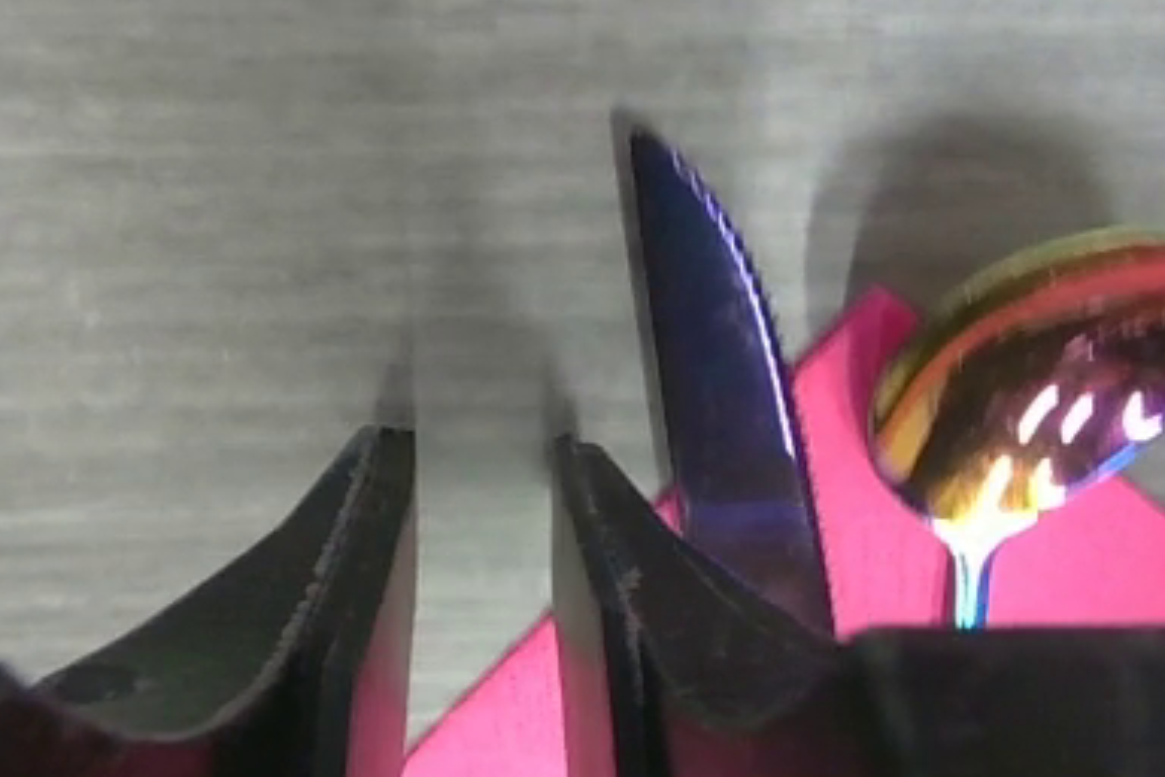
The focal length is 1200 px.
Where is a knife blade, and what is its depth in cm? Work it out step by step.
Pixel: (717, 390)
Opposite edges: (651, 386), (781, 360)
Size in pixels = √((781 − 651)² + (386 − 360)²) = 133 px
Actual size ≈ 1.6 cm
Distance from the camera = focal length × actual size ÷ size in pixels = 1200 × 1.6 ÷ 133 = 14.4 cm
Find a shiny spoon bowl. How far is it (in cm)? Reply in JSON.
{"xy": [1051, 365], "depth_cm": 12.2}
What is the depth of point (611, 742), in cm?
8.9
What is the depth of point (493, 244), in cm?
14.1
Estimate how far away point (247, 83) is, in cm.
13.2
